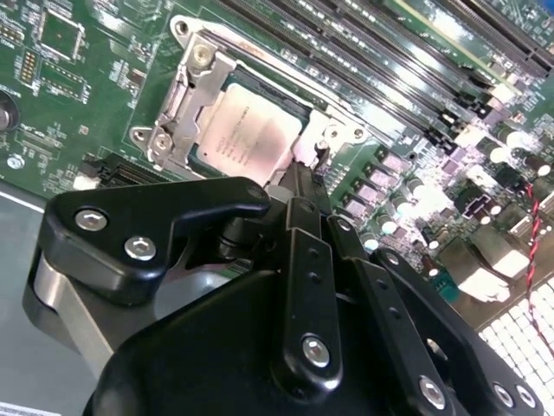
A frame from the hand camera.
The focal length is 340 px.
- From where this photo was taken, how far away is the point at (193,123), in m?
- Roughly 0.161 m.
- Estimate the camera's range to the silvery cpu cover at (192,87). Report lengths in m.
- Roughly 0.155 m.
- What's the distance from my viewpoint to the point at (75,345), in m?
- Roughly 0.075 m.
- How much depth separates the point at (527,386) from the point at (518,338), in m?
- Roughly 0.088 m.
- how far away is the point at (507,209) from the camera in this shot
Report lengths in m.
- Roughly 0.190 m.
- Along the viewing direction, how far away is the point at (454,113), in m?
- Roughly 0.159 m.
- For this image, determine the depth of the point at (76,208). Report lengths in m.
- Roughly 0.073 m.
